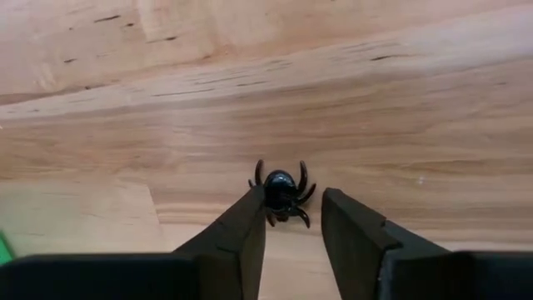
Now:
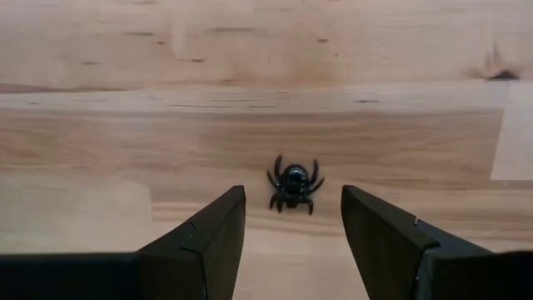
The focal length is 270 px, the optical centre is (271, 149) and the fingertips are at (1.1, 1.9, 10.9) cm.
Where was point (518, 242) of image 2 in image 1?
out of view
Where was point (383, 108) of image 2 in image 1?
[404, 65]
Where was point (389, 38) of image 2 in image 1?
out of view
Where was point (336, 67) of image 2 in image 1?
[337, 16]
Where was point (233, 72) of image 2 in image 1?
[213, 46]
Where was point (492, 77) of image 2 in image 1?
out of view
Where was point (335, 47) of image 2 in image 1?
out of view
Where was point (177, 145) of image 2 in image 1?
[168, 140]
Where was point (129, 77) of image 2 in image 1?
[108, 70]
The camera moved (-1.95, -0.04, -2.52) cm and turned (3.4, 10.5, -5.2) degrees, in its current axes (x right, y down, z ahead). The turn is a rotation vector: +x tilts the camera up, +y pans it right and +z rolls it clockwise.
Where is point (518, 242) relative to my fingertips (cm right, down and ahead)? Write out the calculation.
Match in image 1: out of view, so can't triangulate
Depth by eye ≈ 12.0 cm
Right of the camera = (x − centre x) × depth ÷ focal length = (518 − 271) × 12.0 ÷ 270 = 11.0 cm
Down from the camera = (y − centre y) × depth ÷ focal length = (242 − 149) × 12.0 ÷ 270 = 4.1 cm
Offset = (right, down, depth) − fingertips = (11.0, 4.1, 12.0) − (1.1, 1.9, 10.9) = (9.9, 2.2, 1.1) cm
Between the fingers? no
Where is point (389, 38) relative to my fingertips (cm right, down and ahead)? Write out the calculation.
Match in image 1: out of view, so can't triangulate
Depth by eye ≈ 11.0 cm
Right of the camera = (x − centre x) × depth ÷ focal length = (389 − 271) × 11.0 ÷ 270 = 4.8 cm
Down from the camera = (y − centre y) × depth ÷ focal length = (38 − 149) × 11.0 ÷ 270 = -4.5 cm
Offset = (right, down, depth) − fingertips = (4.8, -4.5, 11.0) − (1.1, 1.9, 10.9) = (3.7, -6.4, 0.1) cm
Between the fingers? no
